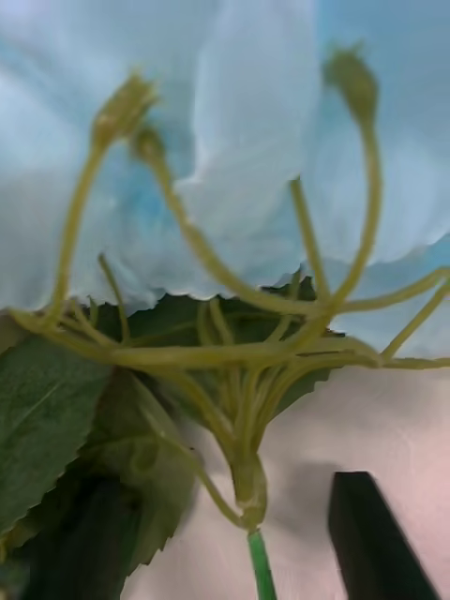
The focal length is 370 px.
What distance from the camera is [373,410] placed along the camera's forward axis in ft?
0.344

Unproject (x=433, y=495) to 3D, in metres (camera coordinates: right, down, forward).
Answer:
(0.059, 0.054, 0.101)

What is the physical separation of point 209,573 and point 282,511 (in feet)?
0.097

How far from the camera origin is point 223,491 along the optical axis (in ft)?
0.366

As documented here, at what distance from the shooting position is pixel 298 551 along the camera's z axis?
10.5 centimetres

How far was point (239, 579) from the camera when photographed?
0.108m

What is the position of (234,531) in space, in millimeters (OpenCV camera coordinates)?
(4, 69, 110)

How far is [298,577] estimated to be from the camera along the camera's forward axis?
4.13 inches

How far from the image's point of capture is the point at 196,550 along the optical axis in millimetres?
111

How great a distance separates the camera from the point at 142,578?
0.113 metres

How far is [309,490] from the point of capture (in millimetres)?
106

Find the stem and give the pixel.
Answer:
(261, 563)

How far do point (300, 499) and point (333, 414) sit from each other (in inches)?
1.04

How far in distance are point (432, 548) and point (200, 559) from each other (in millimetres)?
66
